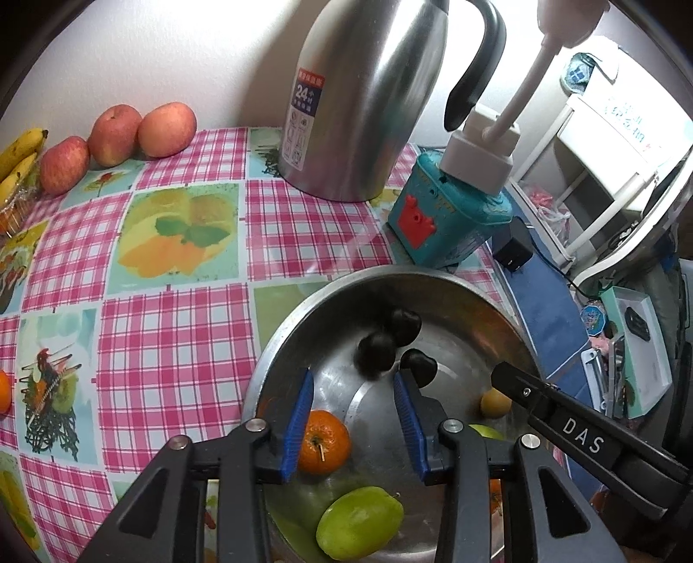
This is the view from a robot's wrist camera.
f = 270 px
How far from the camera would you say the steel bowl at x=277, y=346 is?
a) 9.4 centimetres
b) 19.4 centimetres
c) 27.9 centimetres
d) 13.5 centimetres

d

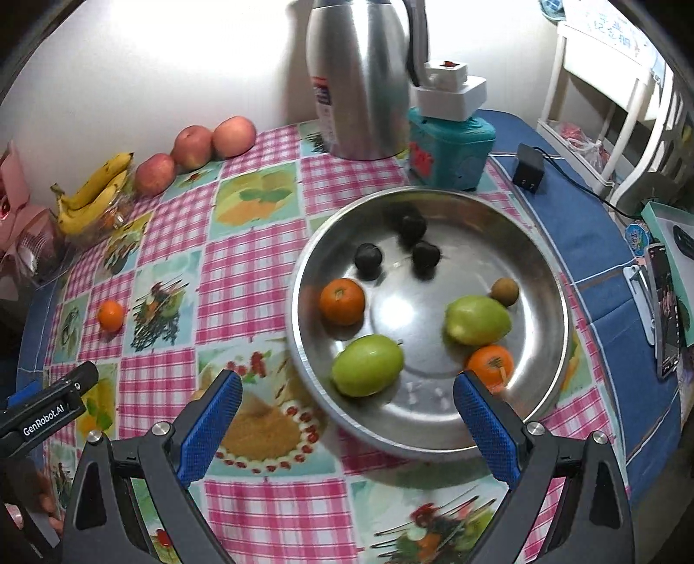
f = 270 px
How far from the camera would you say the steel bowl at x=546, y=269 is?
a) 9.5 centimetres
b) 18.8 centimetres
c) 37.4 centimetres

b

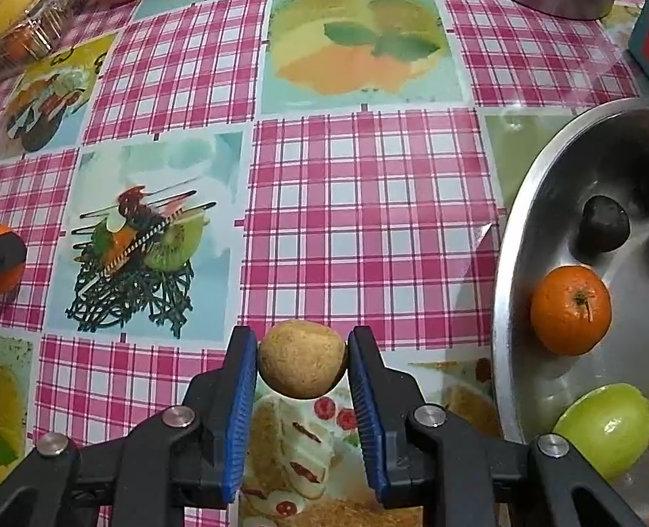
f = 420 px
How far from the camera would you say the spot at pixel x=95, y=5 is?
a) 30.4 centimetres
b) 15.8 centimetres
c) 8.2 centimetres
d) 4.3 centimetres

a

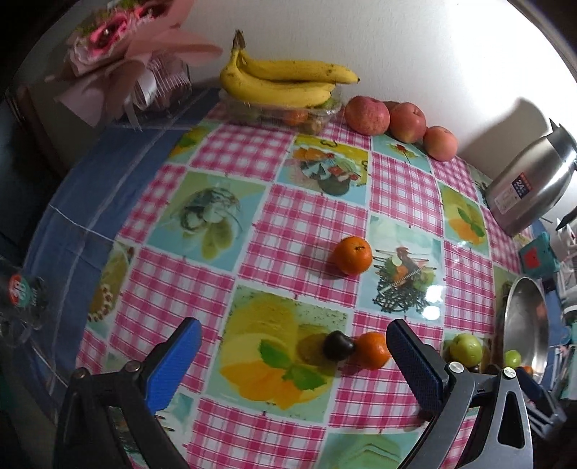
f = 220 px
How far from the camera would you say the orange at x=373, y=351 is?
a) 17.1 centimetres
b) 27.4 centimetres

a

